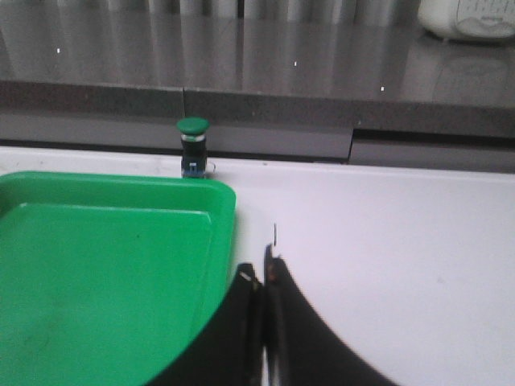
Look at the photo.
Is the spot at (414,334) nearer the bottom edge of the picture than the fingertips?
Yes.
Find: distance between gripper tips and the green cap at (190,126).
About 36.5 centimetres.
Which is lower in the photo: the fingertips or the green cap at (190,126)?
The fingertips.
